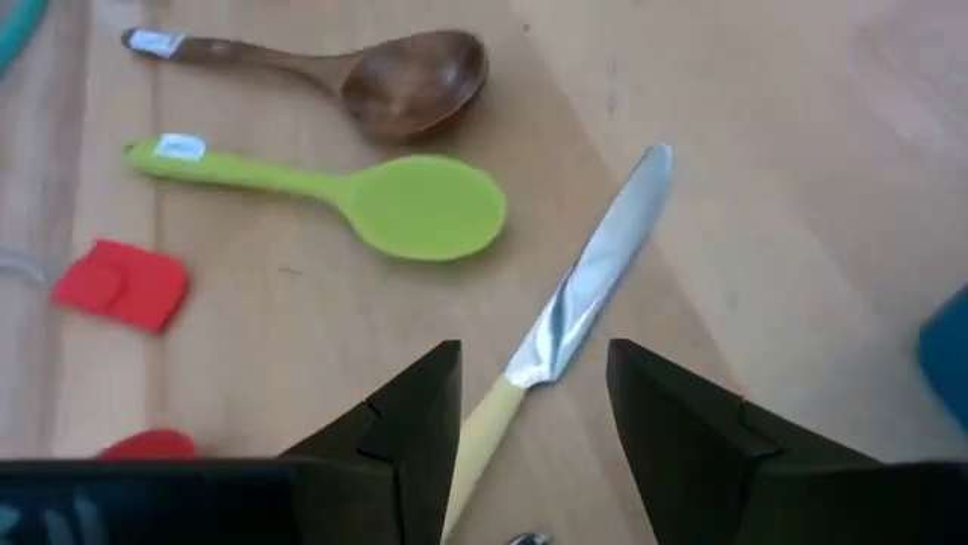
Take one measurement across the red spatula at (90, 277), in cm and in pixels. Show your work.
True size ≈ 3.2 cm
Edge pixels: (81, 310), (102, 241)
Size in the image = √((102 − 81)² + (310 − 241)²) = 72 px
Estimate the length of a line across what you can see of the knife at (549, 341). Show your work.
True size ≈ 1.7 cm
Edge pixels: (530, 328), (573, 357)
Size in the image = √((573 − 530)² + (357 − 328)²) = 52 px
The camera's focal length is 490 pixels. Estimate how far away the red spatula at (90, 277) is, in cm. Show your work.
Depth = focal length × true size ÷ size in the image = 490 × 3.2 ÷ 72 = 21.8 cm
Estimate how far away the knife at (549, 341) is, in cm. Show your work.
Depth = focal length × true size ÷ size in the image = 490 × 1.7 ÷ 52 = 16.0 cm
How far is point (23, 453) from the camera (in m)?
0.184
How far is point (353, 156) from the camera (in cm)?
21.5
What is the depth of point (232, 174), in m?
0.209
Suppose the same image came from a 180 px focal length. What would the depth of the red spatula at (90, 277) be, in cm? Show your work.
Depth = focal length × true size ÷ size in the image = 180 × 3.2 ÷ 72 = 8.0 cm
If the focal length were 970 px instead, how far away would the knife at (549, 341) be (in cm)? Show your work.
Depth = focal length × true size ÷ size in the image = 970 × 1.7 ÷ 52 = 31.7 cm
